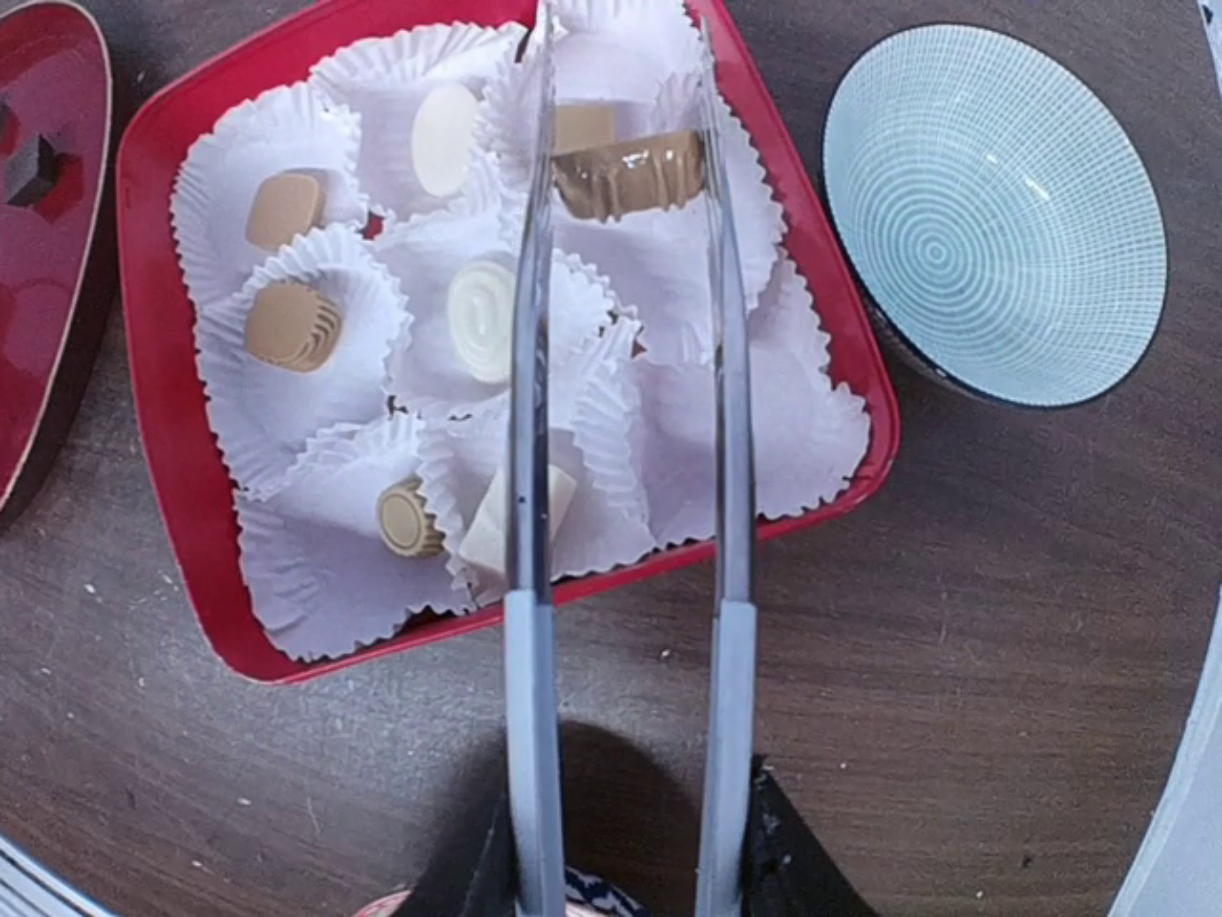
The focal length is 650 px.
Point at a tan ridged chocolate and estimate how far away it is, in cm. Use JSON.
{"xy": [405, 520], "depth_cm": 18.3}
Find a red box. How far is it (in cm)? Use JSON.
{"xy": [193, 486], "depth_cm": 15.9}
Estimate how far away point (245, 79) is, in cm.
16.0
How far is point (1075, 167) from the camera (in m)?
0.15
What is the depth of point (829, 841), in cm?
19.6
